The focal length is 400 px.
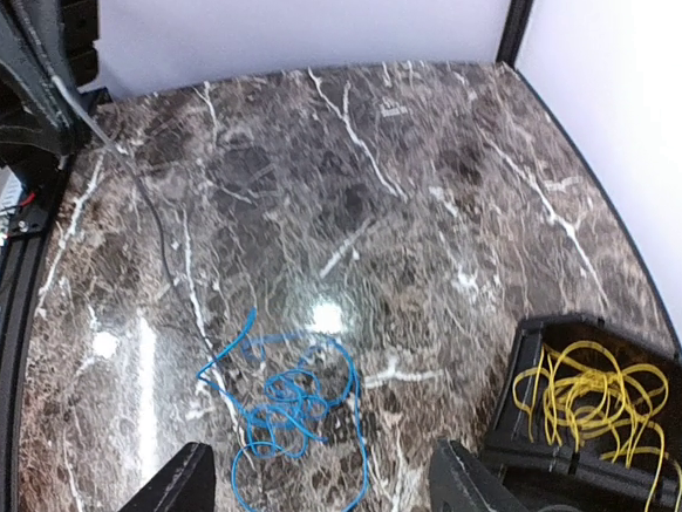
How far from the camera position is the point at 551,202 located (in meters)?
0.443

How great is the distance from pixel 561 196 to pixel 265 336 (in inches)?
15.25

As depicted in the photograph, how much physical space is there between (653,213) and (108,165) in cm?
70.9

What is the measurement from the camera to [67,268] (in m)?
0.378

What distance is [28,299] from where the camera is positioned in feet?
1.165

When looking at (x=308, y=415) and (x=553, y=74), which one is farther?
(x=553, y=74)

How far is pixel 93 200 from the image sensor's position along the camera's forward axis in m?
0.431

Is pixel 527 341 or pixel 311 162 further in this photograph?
pixel 311 162

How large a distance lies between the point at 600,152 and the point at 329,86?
407 millimetres

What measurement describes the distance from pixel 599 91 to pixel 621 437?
1.459 ft

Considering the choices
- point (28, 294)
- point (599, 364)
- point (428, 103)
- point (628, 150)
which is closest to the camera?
point (599, 364)

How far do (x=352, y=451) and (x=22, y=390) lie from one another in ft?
1.088

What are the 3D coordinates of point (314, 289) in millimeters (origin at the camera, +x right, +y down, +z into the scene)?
(-25, 32, 375)

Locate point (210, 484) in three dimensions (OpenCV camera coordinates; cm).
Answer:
(-3.1, 5.6, 8.4)

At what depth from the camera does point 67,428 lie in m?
0.288

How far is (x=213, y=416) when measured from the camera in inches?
12.14

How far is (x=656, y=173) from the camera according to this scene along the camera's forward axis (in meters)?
0.384

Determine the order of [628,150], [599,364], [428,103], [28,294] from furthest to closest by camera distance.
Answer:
[428,103] → [628,150] → [28,294] → [599,364]

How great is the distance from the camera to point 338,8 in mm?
544

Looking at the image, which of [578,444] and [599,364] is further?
[599,364]

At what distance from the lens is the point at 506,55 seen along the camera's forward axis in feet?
2.096

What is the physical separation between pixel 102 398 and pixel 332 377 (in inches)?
8.42

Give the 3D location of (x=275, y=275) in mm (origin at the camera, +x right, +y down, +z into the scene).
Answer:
(-62, 19, 382)
